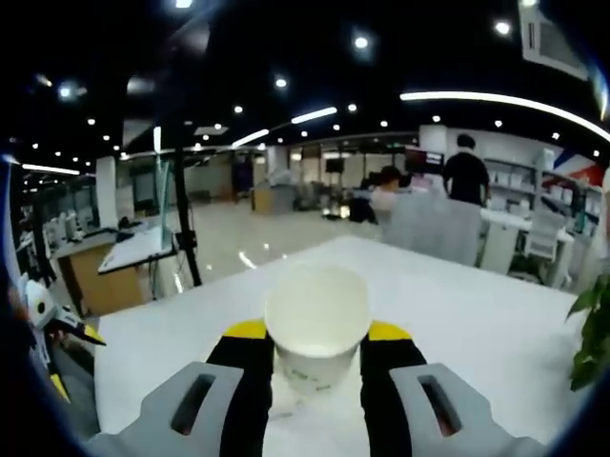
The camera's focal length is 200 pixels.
Between point (x=476, y=297) and point (x=223, y=226), the one that comes first in depth is point (x=476, y=297).
Checking point (x=436, y=182) against point (x=380, y=134), the farther from the camera turns out to be point (x=380, y=134).
The depth of point (x=323, y=228) is 4.13 metres.
